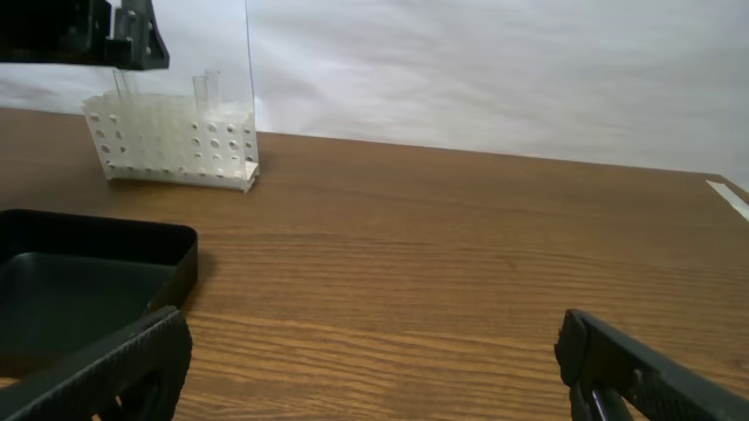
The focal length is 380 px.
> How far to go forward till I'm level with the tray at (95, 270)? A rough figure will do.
About 19 cm, forward only.
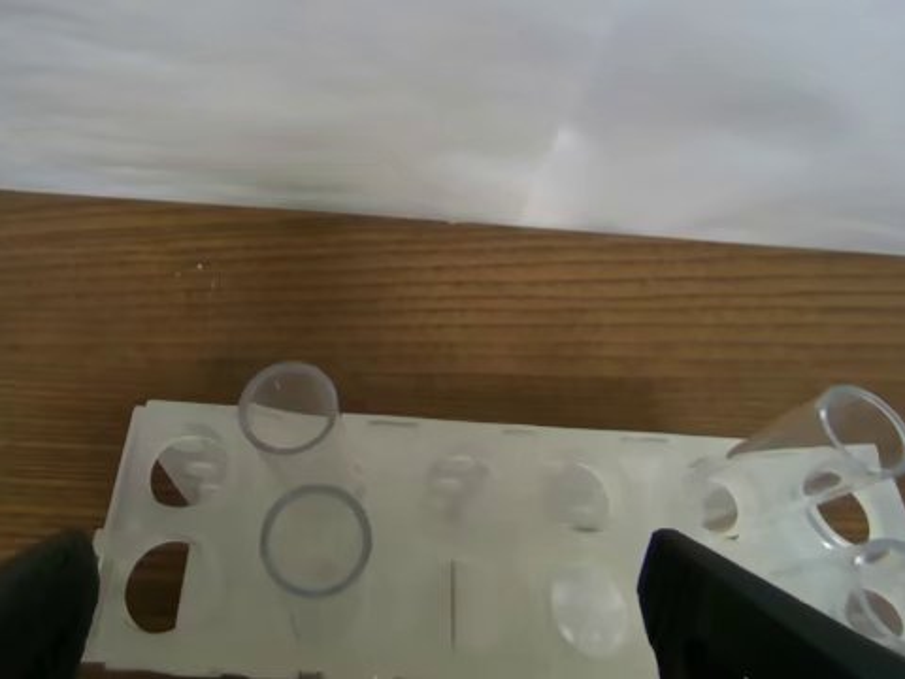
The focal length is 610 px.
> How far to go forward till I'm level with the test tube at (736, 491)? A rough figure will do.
About 4 cm, forward only.
